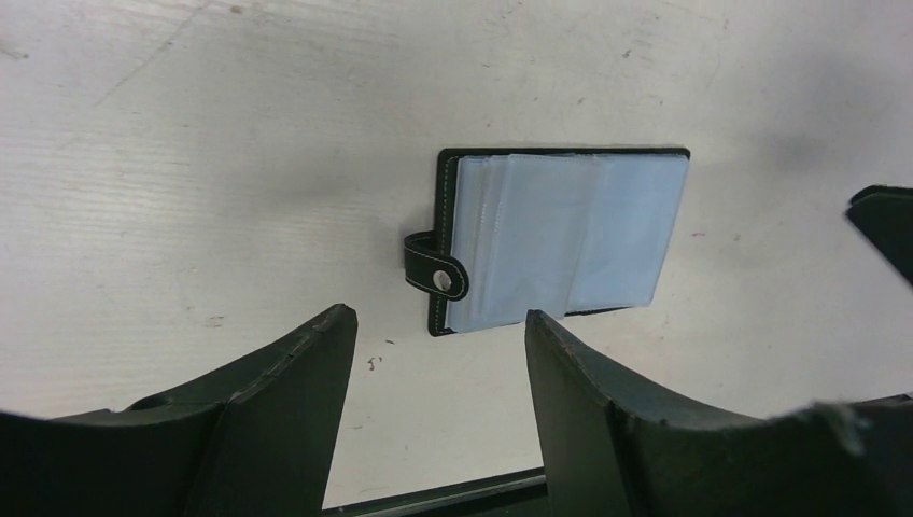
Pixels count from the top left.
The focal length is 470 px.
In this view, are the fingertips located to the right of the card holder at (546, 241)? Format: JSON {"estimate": false}
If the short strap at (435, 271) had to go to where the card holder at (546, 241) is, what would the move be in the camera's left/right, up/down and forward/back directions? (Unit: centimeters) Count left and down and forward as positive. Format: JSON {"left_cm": -5.9, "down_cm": -1.6, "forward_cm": 4.1}
